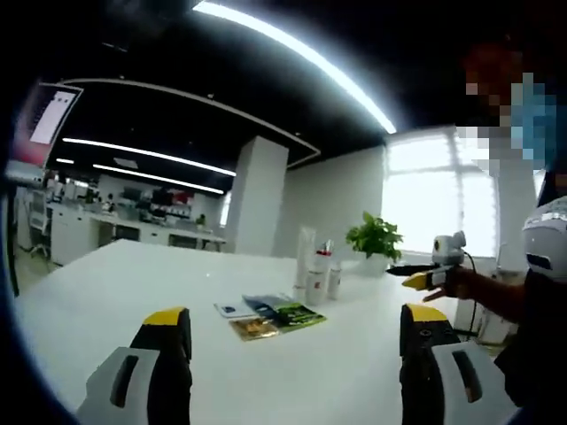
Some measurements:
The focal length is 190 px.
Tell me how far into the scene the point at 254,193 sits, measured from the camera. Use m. 2.99m
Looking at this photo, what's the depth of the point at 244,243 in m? 2.89m
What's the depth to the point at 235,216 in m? 2.99m
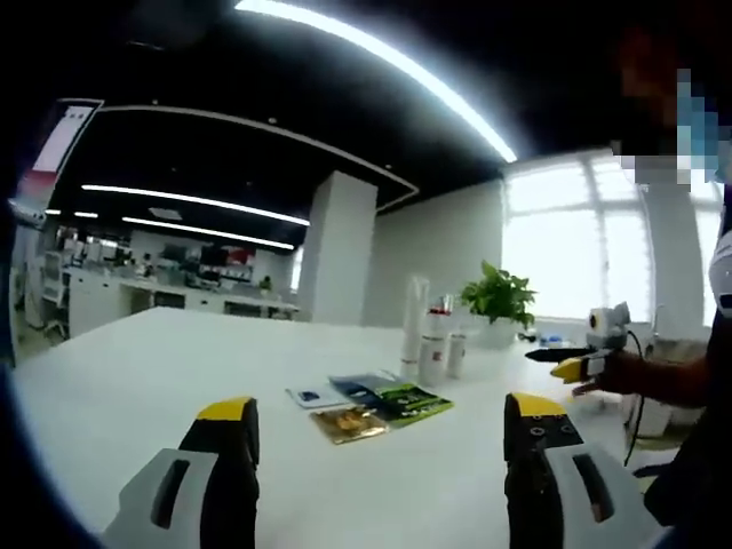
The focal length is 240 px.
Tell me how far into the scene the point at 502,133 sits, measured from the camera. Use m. 1.98m
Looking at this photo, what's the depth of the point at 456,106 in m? 1.52m
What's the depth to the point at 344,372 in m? 0.42m
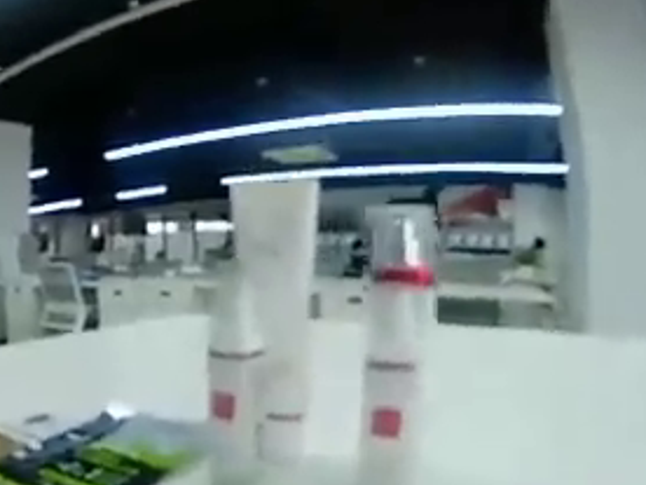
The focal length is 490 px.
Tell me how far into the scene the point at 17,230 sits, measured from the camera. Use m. 4.49m
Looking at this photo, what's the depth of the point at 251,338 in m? 0.27m
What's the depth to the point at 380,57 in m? 3.97m
